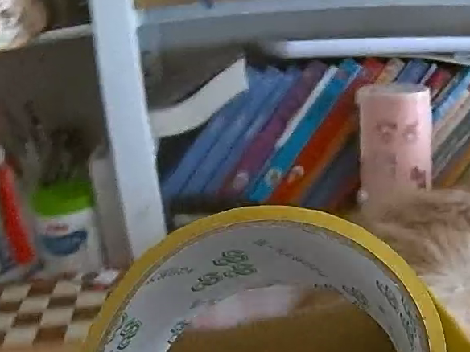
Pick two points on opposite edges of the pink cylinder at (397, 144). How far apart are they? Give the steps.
True span ≈ 7.9 cm
Endpoints: (360, 145), (431, 144)
Span in pixels = √((431 - 360)² + (145 - 144)²) = 71 px
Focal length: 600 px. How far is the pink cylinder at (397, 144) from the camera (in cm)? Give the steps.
Depth = focal length × true span / span in pixels = 600 × 7.9 / 71 = 66.8 cm
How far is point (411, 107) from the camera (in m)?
0.622
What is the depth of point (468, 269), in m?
0.492
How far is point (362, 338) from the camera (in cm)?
39.8
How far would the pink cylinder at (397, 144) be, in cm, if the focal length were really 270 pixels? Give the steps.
Depth = focal length × true span / span in pixels = 270 × 7.9 / 71 = 30.0 cm
